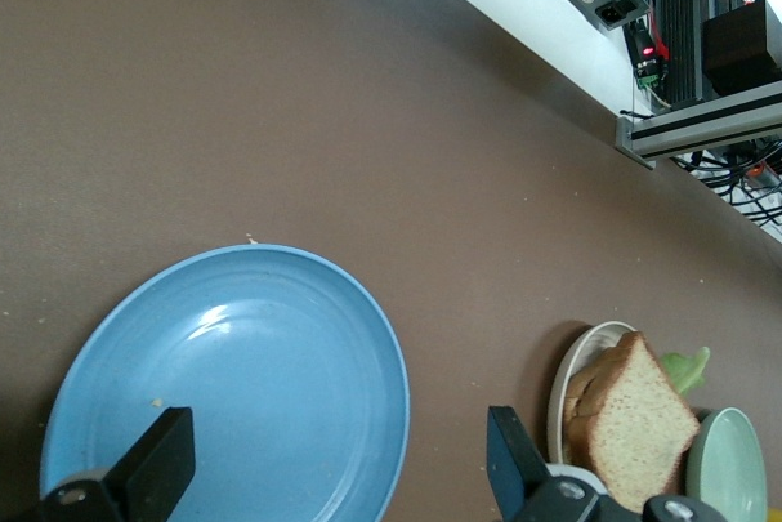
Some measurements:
the bread slice near (637, 427) alignment move from the tool axis:
24 centimeters right, 14 centimeters down
forward gap from the gripper tips along the gripper's axis to the beige plate near (575, 358):
28 centimeters
axial distance tip to the bread slice near (637, 427):
27 centimeters
the beige plate near (575, 358) horizontal offset from tool tip:
19 centimeters right
